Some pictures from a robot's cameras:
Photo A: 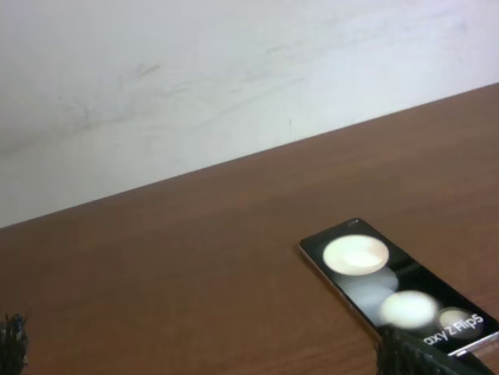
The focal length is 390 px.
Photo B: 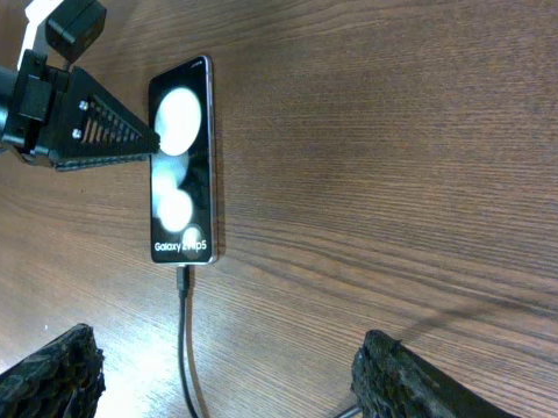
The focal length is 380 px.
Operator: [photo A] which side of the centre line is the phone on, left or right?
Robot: Right
